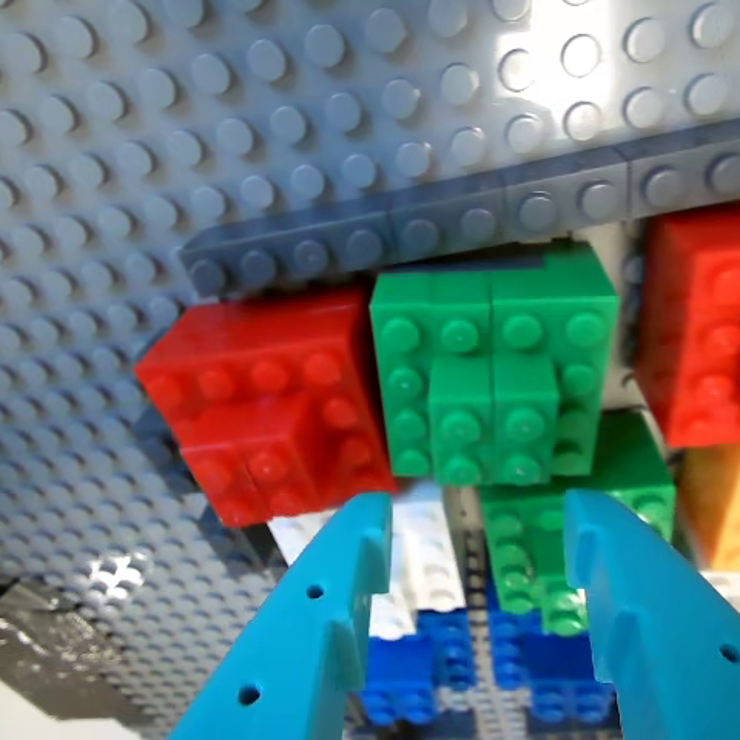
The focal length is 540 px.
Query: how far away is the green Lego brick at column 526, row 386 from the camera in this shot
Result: Approximately 6.3 centimeters.
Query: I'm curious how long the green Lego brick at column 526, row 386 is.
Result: Approximately 1.6 centimeters.
